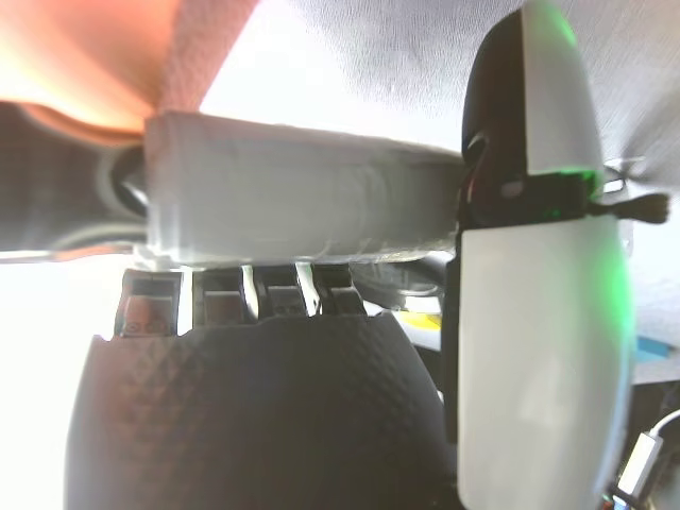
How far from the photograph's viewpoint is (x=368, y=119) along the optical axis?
0.596 feet

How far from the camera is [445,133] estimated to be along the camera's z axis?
17.6cm

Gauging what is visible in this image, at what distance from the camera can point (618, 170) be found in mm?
158

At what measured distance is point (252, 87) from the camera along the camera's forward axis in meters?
0.18
